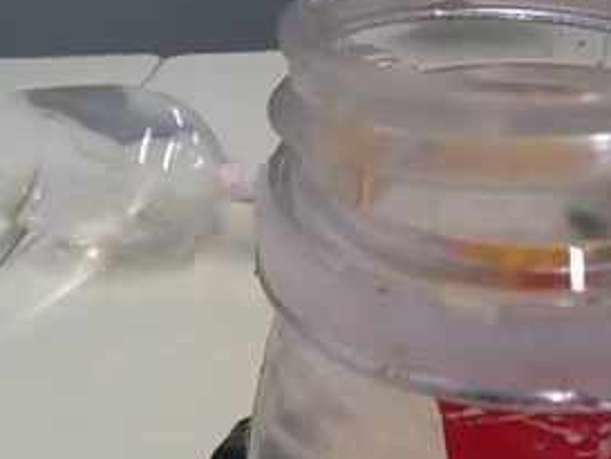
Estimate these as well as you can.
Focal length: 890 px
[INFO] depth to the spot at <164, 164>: 36.4 cm
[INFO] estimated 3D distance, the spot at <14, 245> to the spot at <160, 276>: 8.0 cm
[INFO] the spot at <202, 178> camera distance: 36.4 cm
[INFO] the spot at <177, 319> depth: 34.6 cm
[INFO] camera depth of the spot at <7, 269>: 39.2 cm
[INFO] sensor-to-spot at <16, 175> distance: 37.6 cm
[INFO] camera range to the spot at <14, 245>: 41.1 cm
